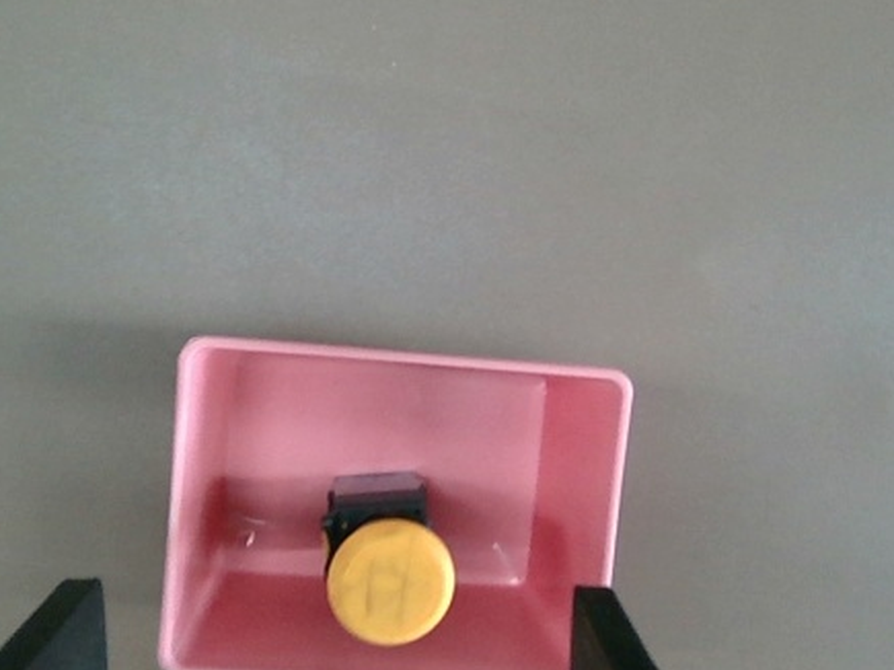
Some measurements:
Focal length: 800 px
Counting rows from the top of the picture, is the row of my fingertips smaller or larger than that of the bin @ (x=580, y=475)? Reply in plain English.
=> The row number is larger for the fingertips.
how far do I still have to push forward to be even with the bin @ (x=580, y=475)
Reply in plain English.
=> 12.1 cm more.
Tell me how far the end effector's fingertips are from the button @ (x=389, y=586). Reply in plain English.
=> My estimate: 8.2 cm.
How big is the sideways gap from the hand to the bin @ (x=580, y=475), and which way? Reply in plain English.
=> My estimate is 7.8 cm right.
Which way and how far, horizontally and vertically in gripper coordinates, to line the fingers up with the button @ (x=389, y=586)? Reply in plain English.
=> The gripper should go 0.9 cm right and 3.2 cm down.
